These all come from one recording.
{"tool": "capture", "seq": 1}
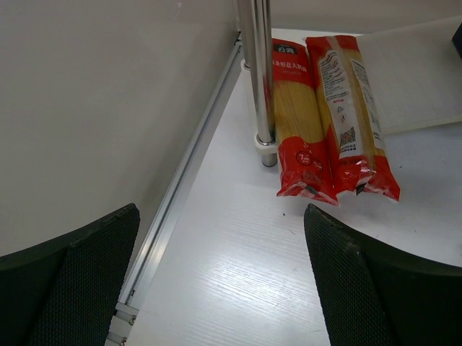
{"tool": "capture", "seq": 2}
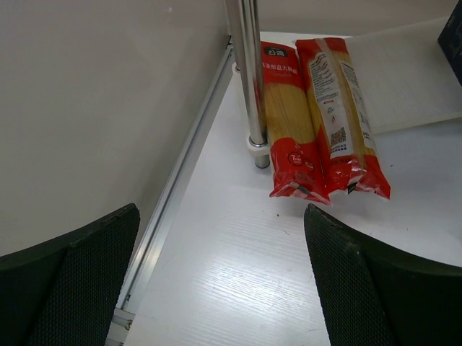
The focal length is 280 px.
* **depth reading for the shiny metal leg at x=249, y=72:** 29.8 cm
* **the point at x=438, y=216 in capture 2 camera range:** 39.2 cm
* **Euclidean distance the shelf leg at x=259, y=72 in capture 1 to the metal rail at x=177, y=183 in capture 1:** 27.0 cm
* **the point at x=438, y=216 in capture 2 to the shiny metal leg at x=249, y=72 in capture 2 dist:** 33.1 cm
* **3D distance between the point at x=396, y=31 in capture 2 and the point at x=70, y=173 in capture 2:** 55.8 cm
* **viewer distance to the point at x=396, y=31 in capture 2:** 48.4 cm
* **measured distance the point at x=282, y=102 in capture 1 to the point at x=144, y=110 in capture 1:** 20.8 cm
